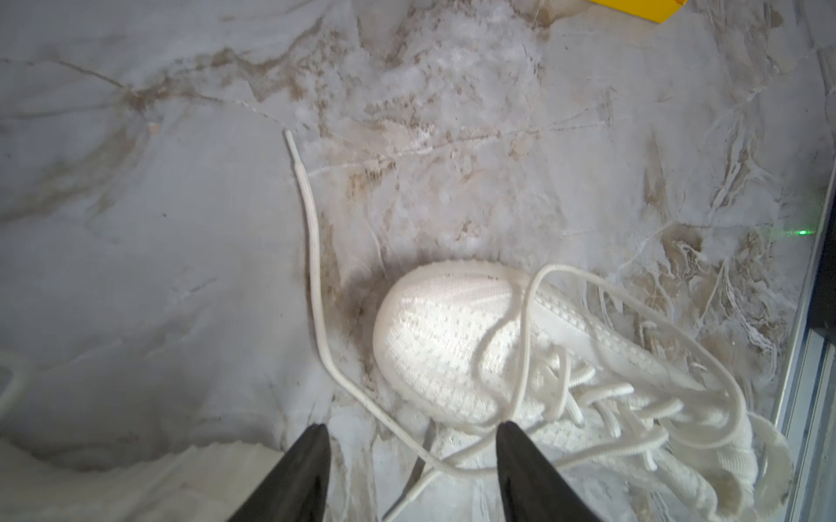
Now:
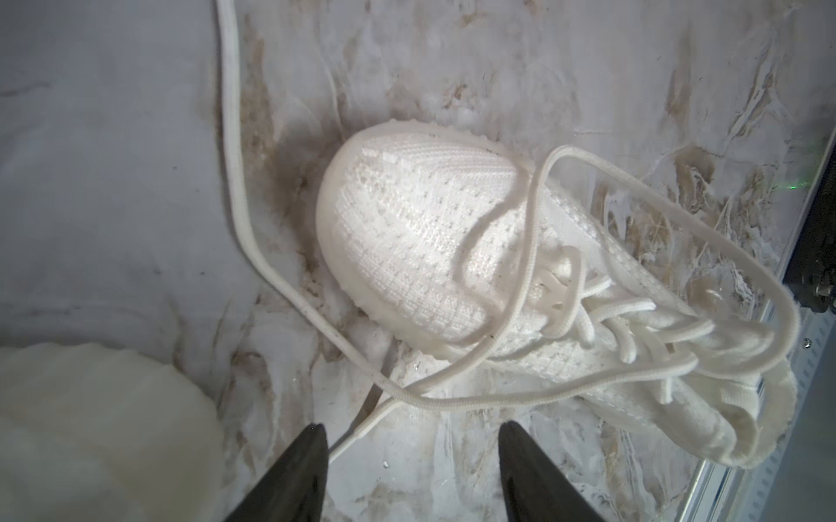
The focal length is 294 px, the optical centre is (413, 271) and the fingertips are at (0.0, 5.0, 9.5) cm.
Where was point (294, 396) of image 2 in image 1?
[360, 469]
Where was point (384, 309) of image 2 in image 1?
[423, 402]
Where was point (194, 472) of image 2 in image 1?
out of view
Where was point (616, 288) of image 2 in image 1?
[603, 373]
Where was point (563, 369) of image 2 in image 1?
[567, 442]
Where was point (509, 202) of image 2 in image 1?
[508, 316]
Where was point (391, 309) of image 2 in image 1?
[428, 403]
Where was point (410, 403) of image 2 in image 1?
[447, 472]
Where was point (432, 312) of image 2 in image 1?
[457, 406]
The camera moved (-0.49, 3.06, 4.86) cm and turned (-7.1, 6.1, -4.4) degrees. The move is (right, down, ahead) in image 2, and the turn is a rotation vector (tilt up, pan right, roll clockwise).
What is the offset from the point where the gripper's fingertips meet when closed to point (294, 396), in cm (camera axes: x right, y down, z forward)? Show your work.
Match in image 1: (360, 469)
Lens distortion: small
With the camera's turn undone = (360, 469) rotated by (7.1, -6.1, 4.4) degrees = (319, 419)
Disparity in x = 319 - 294 = 25 px
Pixels from centre = 319 - 413 = -94 px
Depth = (focal length * move right - pixels from centre * move ahead) / disparity = (294 * (-0.49) - (-94) * 4.86) / 25 = (-144.06 - (-456.84)) / 25 = 312.78 / 25 = 12.5 cm
Right of the camera ≈ -5.0 cm
Down from the camera ≈ 5.0 cm
From the fingertips = (right, down, depth) - fingertips = (-5.0, 5.0, 12.5) - (0.0, 5.0, 9.5) = (-5.0, 0.0, 3.0) cm
Would the fingertips close on that exact spot? no
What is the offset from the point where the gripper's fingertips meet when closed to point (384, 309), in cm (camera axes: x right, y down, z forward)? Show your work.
Match in image 1: (423, 402)
Lens distortion: small, but non-square pixels can throw off triangulation
Depth ≈ 10.2 cm
Right of the camera = (x - centre x) * depth / focal length = (384 - 413) * 10.2 / 294 = -1.0 cm
Down from the camera = (y - centre y) * depth / focal length = (309 - 271) * 10.2 / 294 = 1.3 cm
From the fingertips = (right, down, depth) - fingertips = (-1.0, 1.3, 10.2) - (0.0, 5.0, 9.5) = (-1.0, -3.7, 0.7) cm
Would the fingertips close on that exact spot? no
